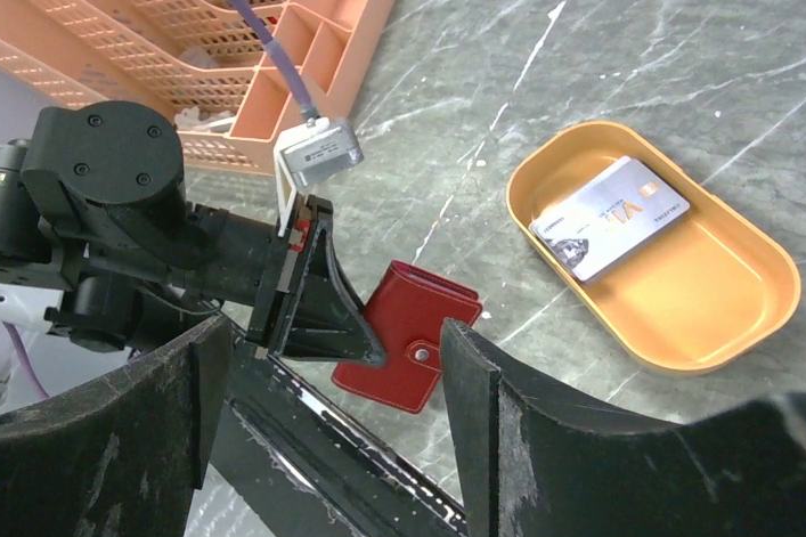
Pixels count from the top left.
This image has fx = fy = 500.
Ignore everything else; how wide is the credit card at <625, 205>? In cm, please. 5.8
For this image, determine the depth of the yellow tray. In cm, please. 32.9
